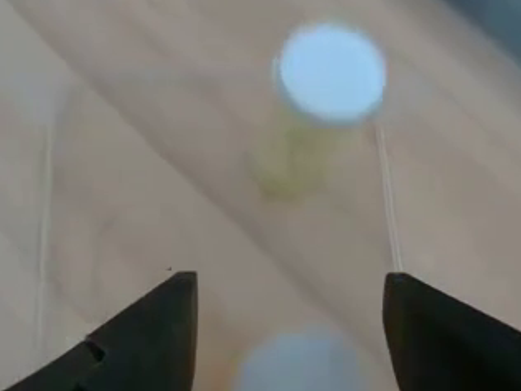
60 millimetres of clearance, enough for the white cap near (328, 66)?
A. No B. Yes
B.
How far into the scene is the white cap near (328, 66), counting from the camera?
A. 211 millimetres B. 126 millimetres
B.
